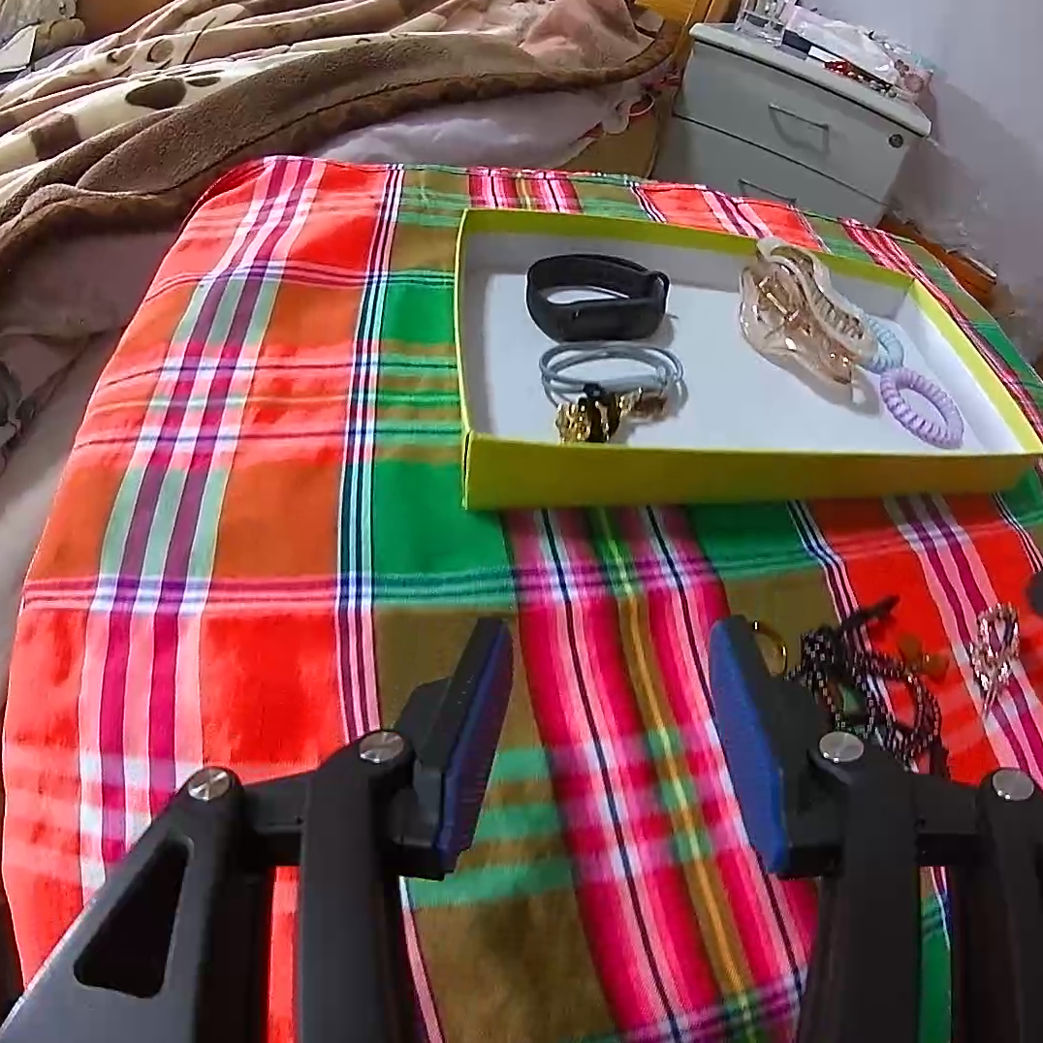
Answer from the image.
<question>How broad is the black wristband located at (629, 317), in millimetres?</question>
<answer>About 62 millimetres</answer>
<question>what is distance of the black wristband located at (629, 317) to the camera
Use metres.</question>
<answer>About 0.252 metres</answer>
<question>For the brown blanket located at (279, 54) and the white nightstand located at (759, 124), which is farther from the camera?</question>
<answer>The white nightstand</answer>
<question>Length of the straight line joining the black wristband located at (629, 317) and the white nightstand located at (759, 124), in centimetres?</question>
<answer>About 78.1 centimetres</answer>
